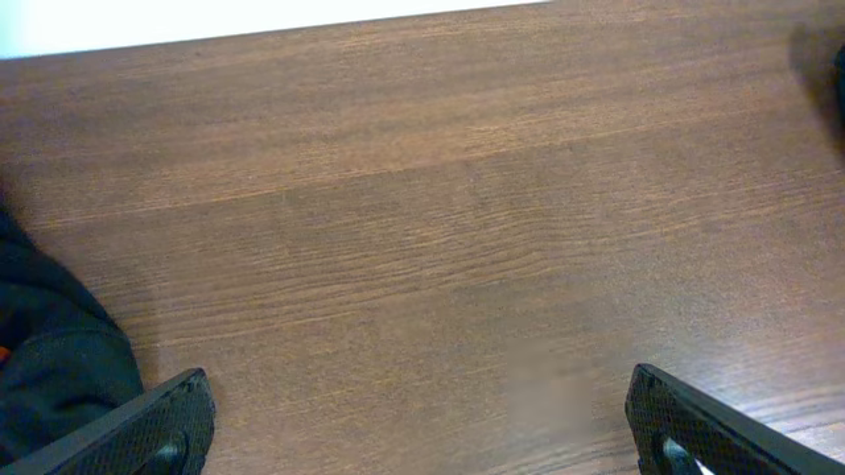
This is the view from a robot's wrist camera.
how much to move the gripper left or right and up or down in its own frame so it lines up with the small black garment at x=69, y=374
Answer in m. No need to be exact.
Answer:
left: 0.22 / down: 0.12
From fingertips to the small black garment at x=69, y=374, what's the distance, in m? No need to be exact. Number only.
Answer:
0.28
